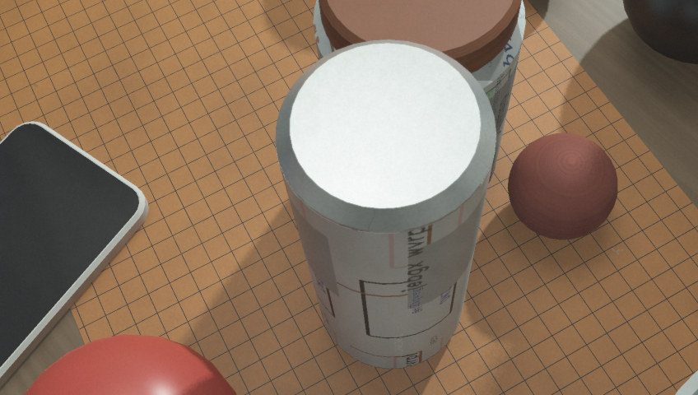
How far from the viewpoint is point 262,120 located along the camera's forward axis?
35.7 centimetres

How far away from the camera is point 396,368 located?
304 mm

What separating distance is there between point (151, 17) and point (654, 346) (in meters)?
0.26

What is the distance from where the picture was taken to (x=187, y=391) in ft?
0.81

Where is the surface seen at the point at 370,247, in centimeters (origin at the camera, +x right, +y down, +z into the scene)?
(0.5, 1.2, 20.0)

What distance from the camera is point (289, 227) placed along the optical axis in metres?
0.34

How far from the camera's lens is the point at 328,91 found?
0.20 metres

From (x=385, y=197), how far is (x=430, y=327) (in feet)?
0.30

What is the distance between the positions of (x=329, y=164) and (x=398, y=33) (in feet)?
0.20

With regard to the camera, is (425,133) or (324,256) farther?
(324,256)

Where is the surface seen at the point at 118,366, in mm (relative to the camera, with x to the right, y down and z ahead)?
(-68, 50, 247)

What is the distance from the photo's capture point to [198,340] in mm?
317

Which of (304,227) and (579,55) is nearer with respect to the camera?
(304,227)

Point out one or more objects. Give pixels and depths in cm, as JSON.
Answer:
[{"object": "ball", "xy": [562, 186], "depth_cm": 29.4}]

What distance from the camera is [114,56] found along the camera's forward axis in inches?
14.80

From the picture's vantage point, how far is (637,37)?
1.196 feet

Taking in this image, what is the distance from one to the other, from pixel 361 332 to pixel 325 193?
89 millimetres

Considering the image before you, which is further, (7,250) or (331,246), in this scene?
(7,250)
